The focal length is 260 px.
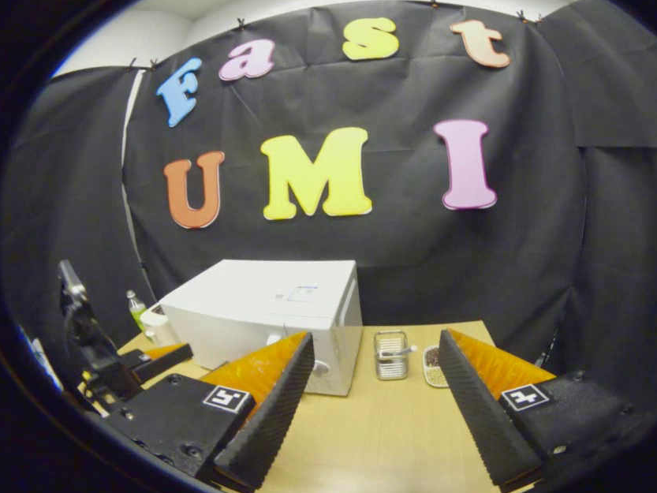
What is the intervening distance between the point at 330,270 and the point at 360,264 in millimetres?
201

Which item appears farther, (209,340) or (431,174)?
(431,174)

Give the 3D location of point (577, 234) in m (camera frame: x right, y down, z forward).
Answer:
(0.838, -0.036, 0.548)

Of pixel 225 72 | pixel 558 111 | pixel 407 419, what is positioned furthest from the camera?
pixel 225 72

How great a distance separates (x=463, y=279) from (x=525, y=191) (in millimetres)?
388

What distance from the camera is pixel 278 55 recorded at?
0.671 metres

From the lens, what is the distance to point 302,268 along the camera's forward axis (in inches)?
26.40

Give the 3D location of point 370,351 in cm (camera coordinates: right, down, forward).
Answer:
(10.5, 32.8, 63.7)

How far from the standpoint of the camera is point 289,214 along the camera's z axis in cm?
83.2

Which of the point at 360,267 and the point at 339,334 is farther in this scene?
the point at 360,267

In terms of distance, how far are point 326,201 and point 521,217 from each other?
63.3cm

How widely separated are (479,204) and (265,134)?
74.6cm

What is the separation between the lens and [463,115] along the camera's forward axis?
0.600 m

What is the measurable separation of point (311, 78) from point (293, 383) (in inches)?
37.11

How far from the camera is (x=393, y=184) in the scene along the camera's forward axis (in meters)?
0.725

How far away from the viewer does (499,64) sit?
0.484m

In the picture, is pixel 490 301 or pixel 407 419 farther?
pixel 490 301

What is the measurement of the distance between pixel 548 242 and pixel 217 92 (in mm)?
1343

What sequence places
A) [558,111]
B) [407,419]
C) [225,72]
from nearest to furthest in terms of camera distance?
[407,419] < [558,111] < [225,72]

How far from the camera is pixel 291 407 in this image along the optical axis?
0.096m

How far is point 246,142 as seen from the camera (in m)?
0.783

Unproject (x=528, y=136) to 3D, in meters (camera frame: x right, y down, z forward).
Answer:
(0.611, -0.396, 0.538)

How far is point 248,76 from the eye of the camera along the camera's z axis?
0.703m
